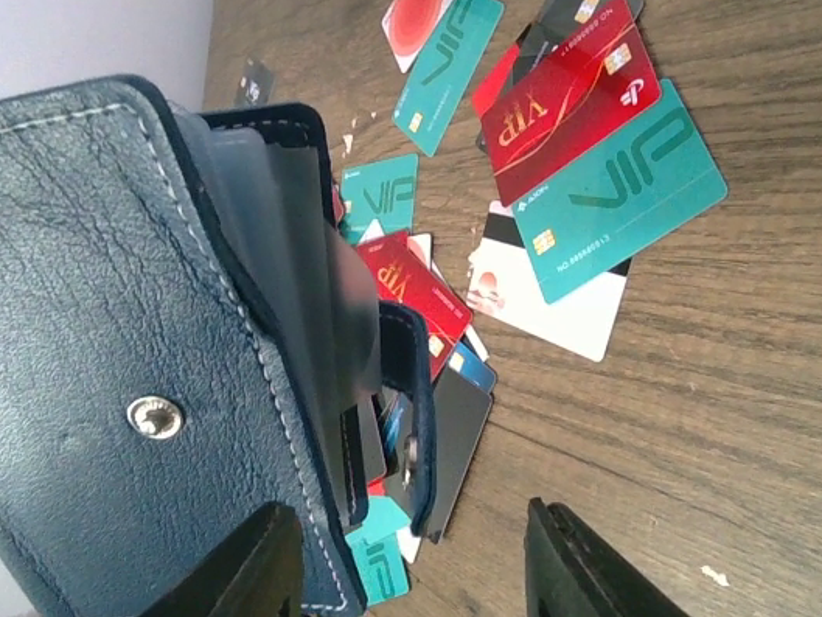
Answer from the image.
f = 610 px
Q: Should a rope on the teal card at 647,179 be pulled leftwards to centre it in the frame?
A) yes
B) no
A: A
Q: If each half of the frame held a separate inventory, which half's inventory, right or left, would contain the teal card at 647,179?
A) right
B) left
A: A
